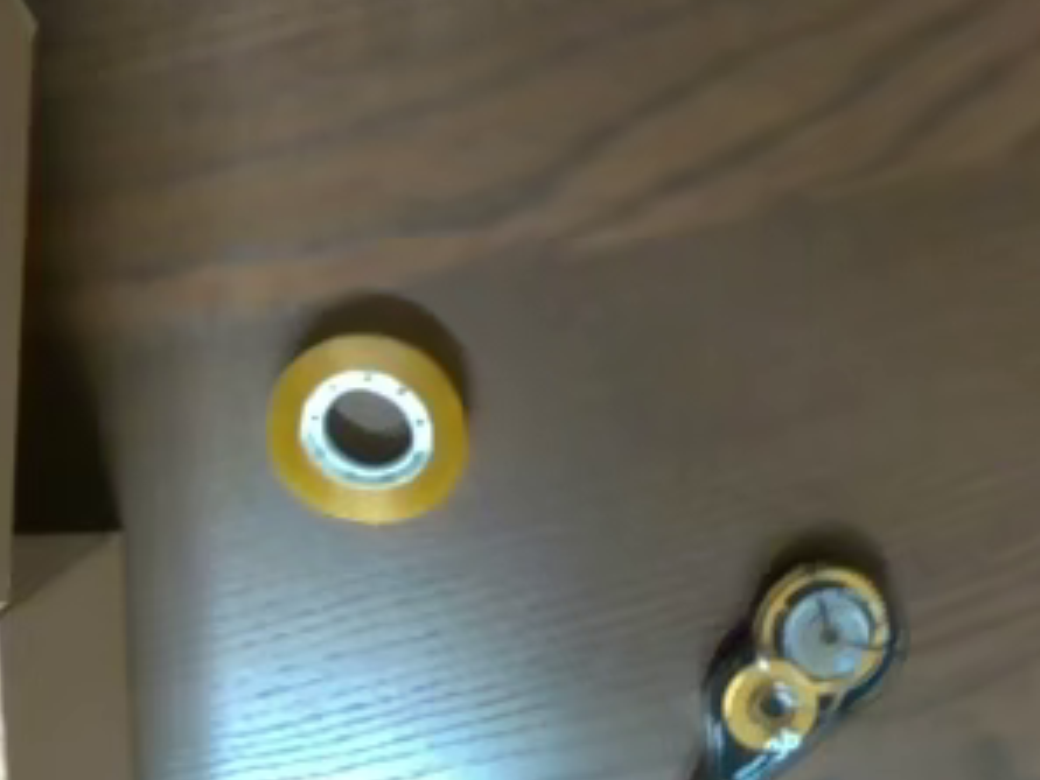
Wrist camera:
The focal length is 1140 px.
The physical width of the yellow-and-silver gadget comes out to 1.6 in.
The object referred to as the yellow-and-silver gadget is roughly 3.2 in long.
The yellow-and-silver gadget has a depth from the camera of 13.6 in.
